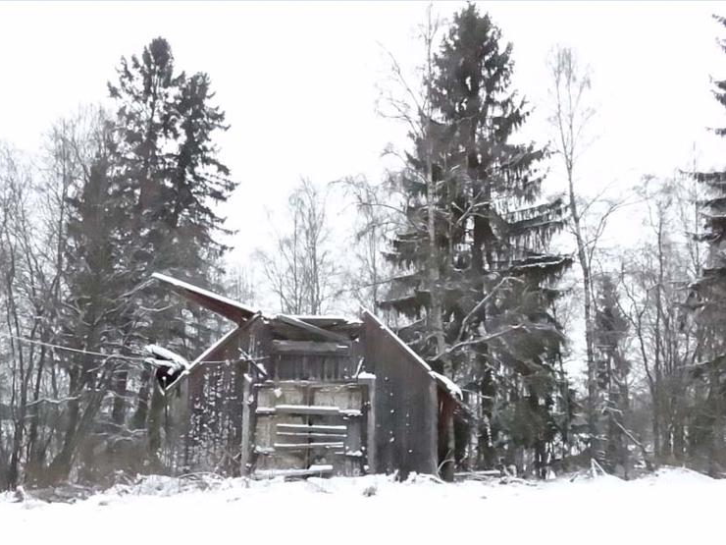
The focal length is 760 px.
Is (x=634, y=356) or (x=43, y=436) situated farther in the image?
(x=634, y=356)

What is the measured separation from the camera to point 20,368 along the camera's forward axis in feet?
94.3

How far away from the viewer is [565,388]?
25.1 m

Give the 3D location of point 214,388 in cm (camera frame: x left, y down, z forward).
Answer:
(346, 269, 1742)

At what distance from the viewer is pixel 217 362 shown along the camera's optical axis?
57.3ft

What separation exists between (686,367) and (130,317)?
69.3 ft

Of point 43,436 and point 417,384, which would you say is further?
point 43,436

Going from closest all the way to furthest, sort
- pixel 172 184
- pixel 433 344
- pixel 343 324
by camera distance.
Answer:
1. pixel 343 324
2. pixel 433 344
3. pixel 172 184

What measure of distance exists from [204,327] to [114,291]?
12.2 ft

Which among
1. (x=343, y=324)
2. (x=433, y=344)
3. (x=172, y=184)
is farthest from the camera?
(x=172, y=184)

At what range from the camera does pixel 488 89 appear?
25815mm

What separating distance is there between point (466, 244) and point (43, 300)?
1536 centimetres

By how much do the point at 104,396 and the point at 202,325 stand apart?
4.47m

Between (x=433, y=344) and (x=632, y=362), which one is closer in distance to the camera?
(x=433, y=344)

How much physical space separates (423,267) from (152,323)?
9452mm

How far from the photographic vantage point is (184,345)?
27945 millimetres

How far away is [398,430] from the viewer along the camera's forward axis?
1725 cm

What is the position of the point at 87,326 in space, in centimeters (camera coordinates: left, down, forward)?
(947, 186, 2553)

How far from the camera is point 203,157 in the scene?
98.0 feet

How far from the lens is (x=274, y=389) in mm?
17131

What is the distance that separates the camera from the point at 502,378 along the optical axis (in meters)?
24.8

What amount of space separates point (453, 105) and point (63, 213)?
14922mm

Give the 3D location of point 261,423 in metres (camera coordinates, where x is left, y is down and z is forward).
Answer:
(2.31, 3.43, 17.04)
